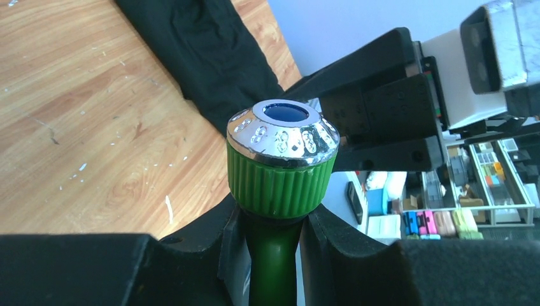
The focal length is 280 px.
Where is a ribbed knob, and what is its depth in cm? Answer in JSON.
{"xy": [282, 138], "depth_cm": 8.4}
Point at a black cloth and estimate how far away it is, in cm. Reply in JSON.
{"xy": [193, 32], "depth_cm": 39.9}
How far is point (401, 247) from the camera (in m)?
0.034
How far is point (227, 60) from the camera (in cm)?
43.7
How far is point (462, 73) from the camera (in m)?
0.163
